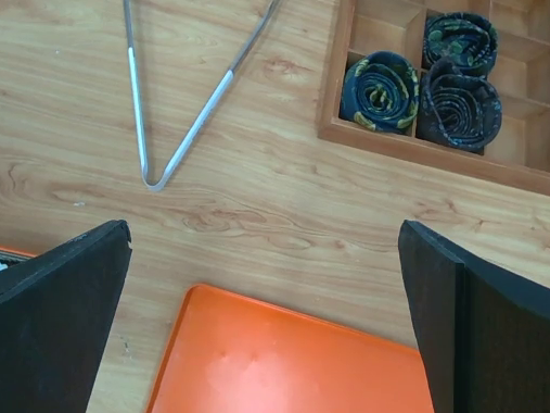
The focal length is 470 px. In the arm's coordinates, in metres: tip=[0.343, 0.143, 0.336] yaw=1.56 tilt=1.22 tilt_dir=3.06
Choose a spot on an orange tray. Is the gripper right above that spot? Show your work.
Orange tray: at (270, 372)
Where the gripper would land: (210, 302)
Error right in the picture ≈ 0.059 m
Error up in the picture ≈ -0.061 m
Picture right, in the arm's axes = (cos(yaw), sin(yaw)) = (cos(1.56), sin(1.56)) = (0.011, 1.000)
Picture up, in the arm's axes = (-sin(yaw), cos(yaw)) = (-1.000, 0.011)
Move = error right × picture right + error up × picture up = 0.059 × (0.011, 1.000) + (-0.061) × (-1.000, 0.011) = (0.062, 0.058) m
Goal = tip + move = (0.343, 0.143) + (0.062, 0.058) = (0.405, 0.201) m
Length of the move = √(0.062² + 0.058²) = 0.085 m
Lined up (within 0.02 m)? 0.085 ≥ 0.02, so no
